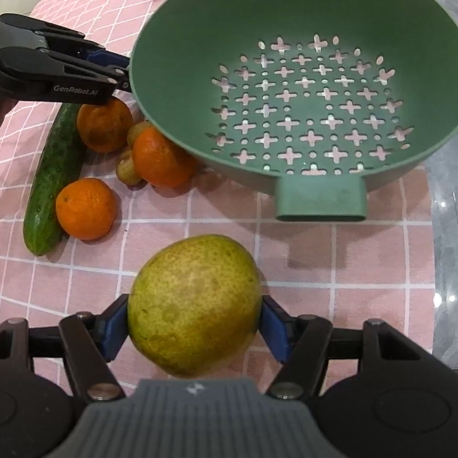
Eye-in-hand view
- In a list sorted by decreasing x-coordinate, would an object exactly at the image centre come after or before the dark green cucumber?
- before
- Seen from the camera, which direction should I sweep my arm to get from the dark green cucumber over to the speckled yellow-green pear: left or right?
- right
- If pixels are streamed from the bottom row upward, does the dark green cucumber arrive before the speckled yellow-green pear?
- no
